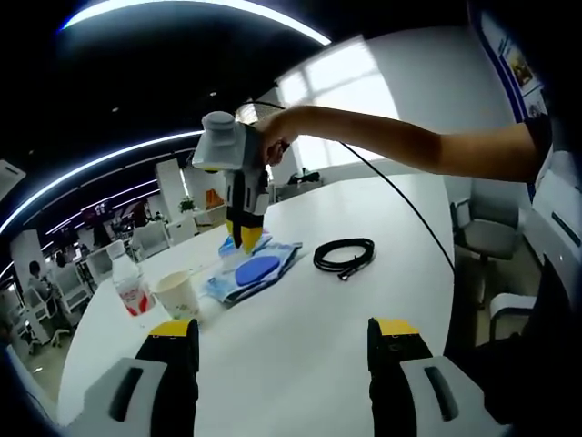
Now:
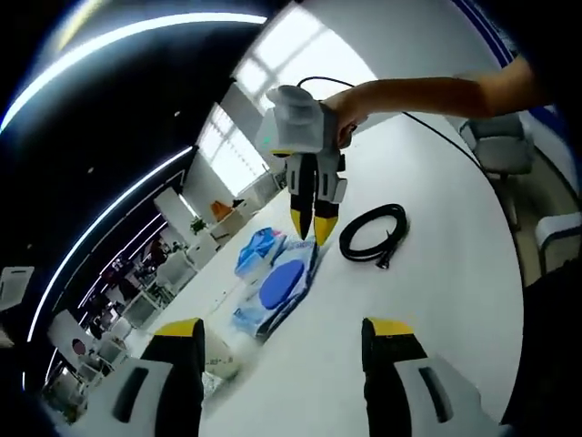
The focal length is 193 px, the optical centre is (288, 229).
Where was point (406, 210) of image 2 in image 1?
[376, 246]
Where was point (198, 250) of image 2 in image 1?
[178, 228]
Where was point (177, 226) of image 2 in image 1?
[167, 198]
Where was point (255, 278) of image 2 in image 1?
[234, 260]
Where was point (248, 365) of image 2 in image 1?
[213, 321]
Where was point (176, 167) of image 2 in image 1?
[189, 142]
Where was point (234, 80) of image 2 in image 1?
[276, 85]
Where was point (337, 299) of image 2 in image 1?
[300, 291]
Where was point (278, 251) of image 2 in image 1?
[261, 246]
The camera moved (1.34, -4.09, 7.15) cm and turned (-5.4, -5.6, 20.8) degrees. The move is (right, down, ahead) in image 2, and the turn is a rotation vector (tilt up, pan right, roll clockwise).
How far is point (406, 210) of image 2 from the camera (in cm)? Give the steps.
Match in image 1: (376, 246)
Lens distortion: too large to triangulate
Depth by eye ≈ 30.2 cm
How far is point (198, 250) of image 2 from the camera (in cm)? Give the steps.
Match in image 1: (178, 228)
Lens distortion: too large to triangulate
Depth by eye ≈ 316.2 cm
